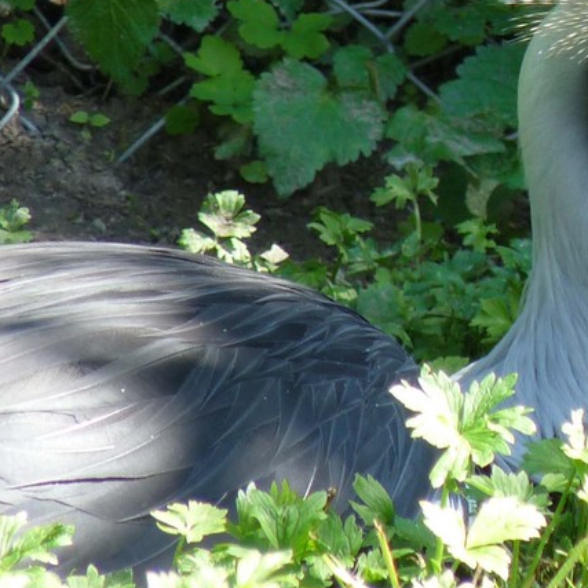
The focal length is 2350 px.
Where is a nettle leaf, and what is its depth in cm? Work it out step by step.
Location: (310, 123)
Edge pixels: (252, 116), (382, 131)
Size in pixels = √((382 - 252)² + (131 - 116)²) = 131 px
Physical size ≈ 4.6 cm
Depth = focal length · physical size / size in pixels = 2350 · 4.6 / 131 = 82.5 cm
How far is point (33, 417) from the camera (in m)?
0.601
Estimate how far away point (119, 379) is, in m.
0.618
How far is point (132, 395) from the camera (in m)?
0.616
